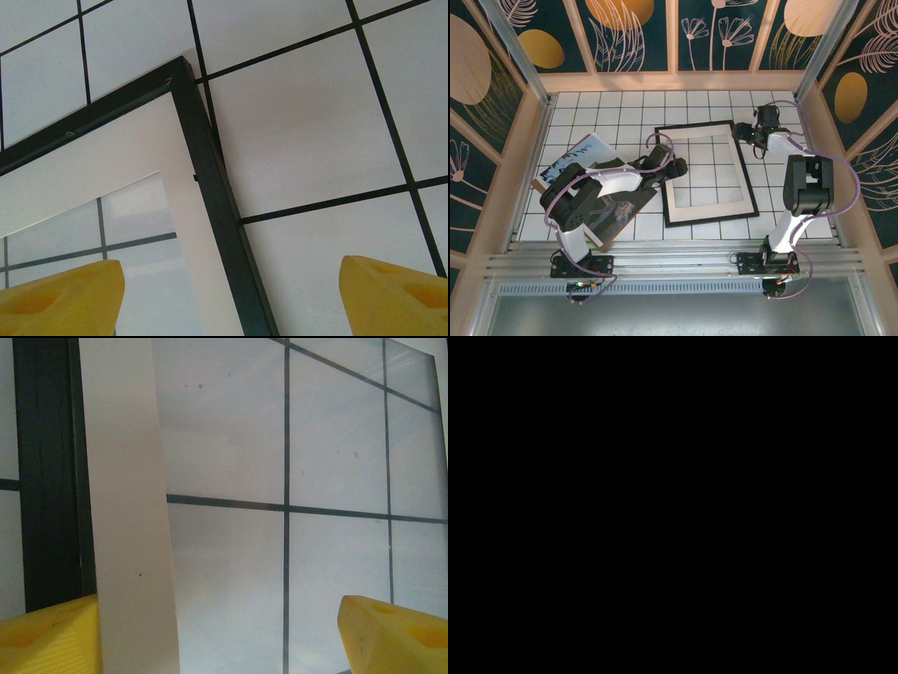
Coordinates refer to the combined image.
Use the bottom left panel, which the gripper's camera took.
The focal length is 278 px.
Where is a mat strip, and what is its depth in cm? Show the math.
Position in the image: (126, 520)
Opposite edges: (91, 508), (165, 503)
Apparent size = sqrt((165 - 91)**2 + (508 - 503)**2) = 74 px
Physical size ~ 2.2 cm
Depth = focal length * physical size / apparent size = 278 * 2.2 / 74 = 8.3 cm
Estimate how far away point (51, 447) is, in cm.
9.9
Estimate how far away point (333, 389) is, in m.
0.183
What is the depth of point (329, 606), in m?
0.167
